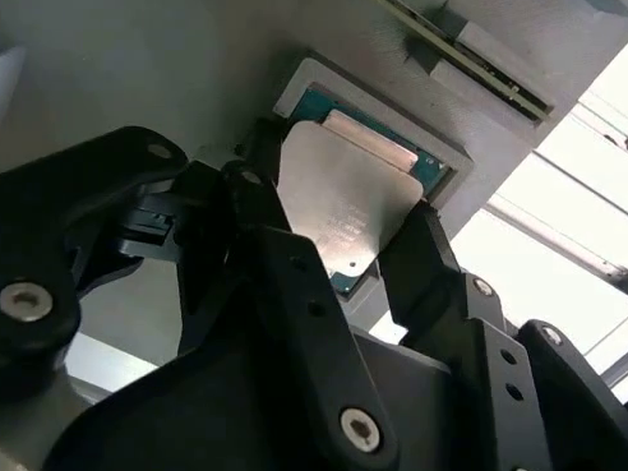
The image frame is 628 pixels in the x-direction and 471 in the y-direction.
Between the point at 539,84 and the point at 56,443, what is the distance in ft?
0.40

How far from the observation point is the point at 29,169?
8.3 cm

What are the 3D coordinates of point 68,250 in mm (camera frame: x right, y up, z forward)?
(-41, -3, 84)

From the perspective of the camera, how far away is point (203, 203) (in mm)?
106

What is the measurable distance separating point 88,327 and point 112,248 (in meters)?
0.10

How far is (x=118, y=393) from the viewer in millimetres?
65

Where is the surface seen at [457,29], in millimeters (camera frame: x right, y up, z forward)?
(34, 49, 117)

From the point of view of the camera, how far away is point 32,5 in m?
0.13

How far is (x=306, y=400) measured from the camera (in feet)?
0.21

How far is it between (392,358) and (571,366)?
0.04 m

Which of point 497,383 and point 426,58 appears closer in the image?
point 497,383

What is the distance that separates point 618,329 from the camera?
0.655 ft

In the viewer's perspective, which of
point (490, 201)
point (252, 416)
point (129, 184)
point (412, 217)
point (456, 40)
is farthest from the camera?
point (490, 201)

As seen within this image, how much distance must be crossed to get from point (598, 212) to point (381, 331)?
87mm

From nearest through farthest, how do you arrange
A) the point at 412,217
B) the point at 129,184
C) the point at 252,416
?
the point at 252,416 → the point at 129,184 → the point at 412,217

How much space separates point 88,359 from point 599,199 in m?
0.20

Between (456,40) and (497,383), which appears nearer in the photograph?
(497,383)

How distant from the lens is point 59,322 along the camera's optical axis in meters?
0.06

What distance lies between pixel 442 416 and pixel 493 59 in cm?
8.3

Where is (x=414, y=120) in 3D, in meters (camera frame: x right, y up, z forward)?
(0.028, 0.032, 0.141)

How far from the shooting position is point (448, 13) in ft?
0.43

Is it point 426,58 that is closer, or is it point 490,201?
point 426,58

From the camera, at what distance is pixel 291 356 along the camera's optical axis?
0.229 ft
